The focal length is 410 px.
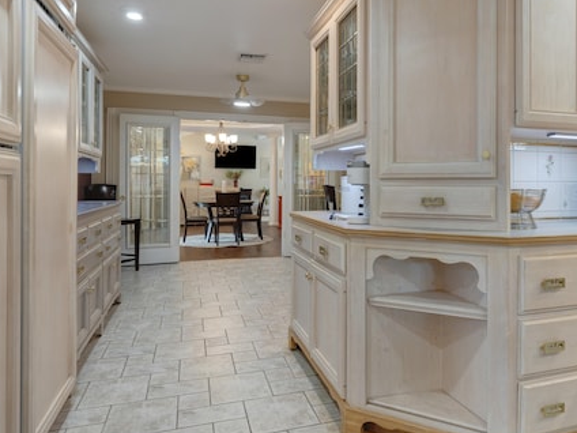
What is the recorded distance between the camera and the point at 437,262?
1911 millimetres

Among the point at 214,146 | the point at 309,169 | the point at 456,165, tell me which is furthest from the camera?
the point at 214,146

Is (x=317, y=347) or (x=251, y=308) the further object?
(x=251, y=308)

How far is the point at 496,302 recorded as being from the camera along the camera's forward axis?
154 cm

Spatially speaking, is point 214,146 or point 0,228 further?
point 214,146

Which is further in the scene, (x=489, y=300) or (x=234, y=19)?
(x=234, y=19)

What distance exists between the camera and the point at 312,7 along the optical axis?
3.11m

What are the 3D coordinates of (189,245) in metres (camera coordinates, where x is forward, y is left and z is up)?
(7.58, 1.71, -0.50)

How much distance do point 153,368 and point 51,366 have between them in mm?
879

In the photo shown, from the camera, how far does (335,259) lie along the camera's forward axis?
6.48 feet

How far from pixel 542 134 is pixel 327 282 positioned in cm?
130

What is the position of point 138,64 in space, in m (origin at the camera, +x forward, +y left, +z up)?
(4.71, 1.66, 1.70)

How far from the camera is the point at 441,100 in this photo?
67.5 inches

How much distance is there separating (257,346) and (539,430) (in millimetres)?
1860

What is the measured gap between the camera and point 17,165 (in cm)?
147

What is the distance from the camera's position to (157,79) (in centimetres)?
536

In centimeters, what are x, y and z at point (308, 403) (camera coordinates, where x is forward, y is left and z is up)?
(223, -11, -97)

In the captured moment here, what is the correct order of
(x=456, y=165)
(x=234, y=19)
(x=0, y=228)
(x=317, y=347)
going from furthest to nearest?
(x=234, y=19)
(x=317, y=347)
(x=456, y=165)
(x=0, y=228)

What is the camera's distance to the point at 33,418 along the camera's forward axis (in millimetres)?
1696

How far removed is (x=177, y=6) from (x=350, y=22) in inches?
64.1

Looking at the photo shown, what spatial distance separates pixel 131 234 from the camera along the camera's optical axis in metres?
5.93

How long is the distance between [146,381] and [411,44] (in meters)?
2.32

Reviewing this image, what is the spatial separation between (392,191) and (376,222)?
0.16 m
